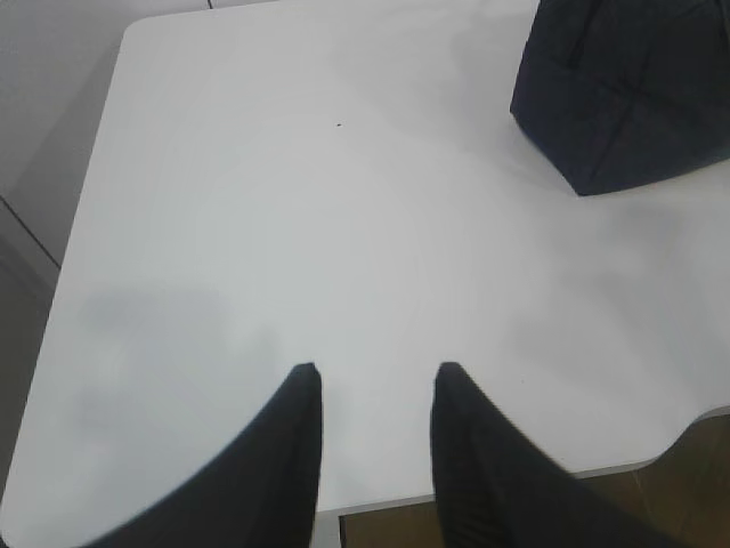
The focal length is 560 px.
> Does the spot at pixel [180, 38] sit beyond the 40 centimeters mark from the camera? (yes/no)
Yes
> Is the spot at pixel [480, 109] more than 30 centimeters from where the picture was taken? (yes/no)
Yes
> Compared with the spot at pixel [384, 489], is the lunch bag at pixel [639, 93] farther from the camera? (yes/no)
Yes
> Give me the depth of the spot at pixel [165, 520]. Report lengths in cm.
6.6 centimeters
